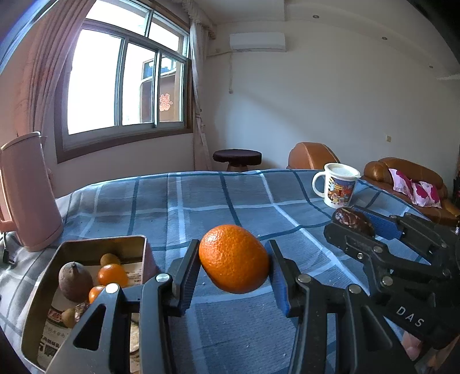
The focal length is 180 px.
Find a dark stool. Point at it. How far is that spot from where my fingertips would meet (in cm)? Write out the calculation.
Where the fingertips would meet: at (231, 244), depth ≈ 13.1 cm
Dark stool: at (237, 158), depth ≈ 208.0 cm
Ahead = object depth − fingertip depth = 208.0 − 13.1 = 194.9 cm
Right of the fingertips ≈ 7.2 cm
Down from the fingertips ≈ -50.9 cm
Distance = √(ahead² + right² + down²) = √(194.9² + 7.2² + (-50.9)²) = 201.6 cm
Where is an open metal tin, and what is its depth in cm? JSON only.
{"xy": [86, 244], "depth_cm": 18.2}
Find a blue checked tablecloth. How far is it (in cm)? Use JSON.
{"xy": [218, 207], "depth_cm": 36.5}
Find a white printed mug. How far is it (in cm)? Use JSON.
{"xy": [336, 184], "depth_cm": 36.7}
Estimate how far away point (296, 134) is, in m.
2.258
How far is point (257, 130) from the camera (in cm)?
238.7
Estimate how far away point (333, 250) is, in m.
0.243
